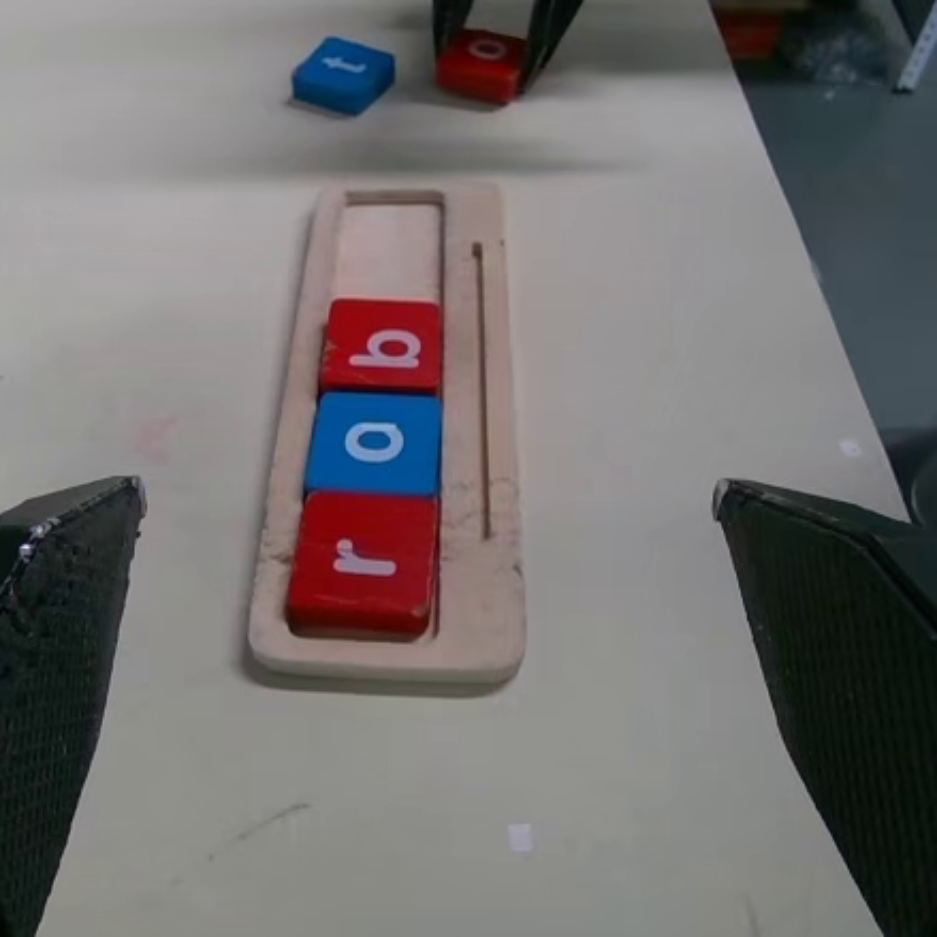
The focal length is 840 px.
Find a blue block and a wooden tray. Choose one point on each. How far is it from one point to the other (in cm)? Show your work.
Blue block: at (376, 442), depth ≈ 20.3 cm
Wooden tray: at (370, 252), depth ≈ 25.8 cm
Gap across the image ≈ 5.9 cm
Depth gap = 25.8 - 20.3 = 5.5 cm
Straight-line distance = √(gap across the image² + depth gap²) = √(5.9² + 5.5²) = 8.1 cm
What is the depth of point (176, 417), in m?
0.22
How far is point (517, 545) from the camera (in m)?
0.19
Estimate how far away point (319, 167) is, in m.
0.29
